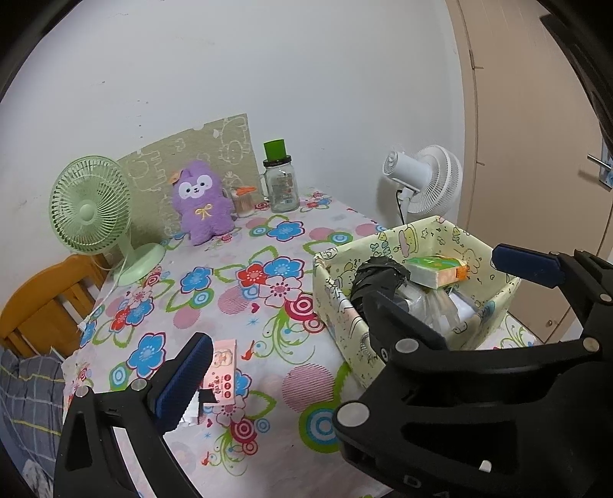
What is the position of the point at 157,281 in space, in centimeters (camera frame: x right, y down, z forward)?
(-33.0, 3.0, 43.8)

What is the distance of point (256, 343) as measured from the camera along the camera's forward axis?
28.9cm

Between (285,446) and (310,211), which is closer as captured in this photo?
(285,446)

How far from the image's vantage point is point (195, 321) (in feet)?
1.087

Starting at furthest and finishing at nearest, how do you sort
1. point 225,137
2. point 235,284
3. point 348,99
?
point 348,99, point 225,137, point 235,284

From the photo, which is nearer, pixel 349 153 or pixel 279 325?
pixel 279 325

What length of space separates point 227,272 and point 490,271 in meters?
0.422

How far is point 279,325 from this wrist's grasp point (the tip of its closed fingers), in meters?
0.188

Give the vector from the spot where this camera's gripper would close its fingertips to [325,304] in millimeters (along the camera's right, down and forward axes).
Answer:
(17, 3, 115)

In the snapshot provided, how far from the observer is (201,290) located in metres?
0.394

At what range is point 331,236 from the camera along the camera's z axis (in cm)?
47.2

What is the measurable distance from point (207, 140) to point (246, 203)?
221mm

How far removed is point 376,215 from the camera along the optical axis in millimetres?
936

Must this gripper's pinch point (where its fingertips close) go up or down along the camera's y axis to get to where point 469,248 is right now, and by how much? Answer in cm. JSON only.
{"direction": "up", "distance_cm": 6.0}

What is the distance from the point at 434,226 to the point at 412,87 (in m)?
0.823

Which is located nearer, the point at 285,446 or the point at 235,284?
the point at 285,446

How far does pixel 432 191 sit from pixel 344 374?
67.8 centimetres

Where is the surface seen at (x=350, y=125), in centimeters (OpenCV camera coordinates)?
(14.2, -48.5, 69.0)

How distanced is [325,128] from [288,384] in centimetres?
72.3

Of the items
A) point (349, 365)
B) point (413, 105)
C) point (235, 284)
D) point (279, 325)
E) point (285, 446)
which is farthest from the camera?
point (413, 105)

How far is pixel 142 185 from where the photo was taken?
512mm

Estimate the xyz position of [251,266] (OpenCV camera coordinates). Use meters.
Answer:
(-0.108, -0.003, 0.430)

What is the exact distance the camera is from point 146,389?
6.5cm

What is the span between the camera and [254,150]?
2.022 feet

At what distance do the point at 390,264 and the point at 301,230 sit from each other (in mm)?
314

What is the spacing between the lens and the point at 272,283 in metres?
0.380

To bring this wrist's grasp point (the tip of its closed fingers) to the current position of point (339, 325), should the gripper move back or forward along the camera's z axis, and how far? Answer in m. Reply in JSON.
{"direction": "forward", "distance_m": 0.084}
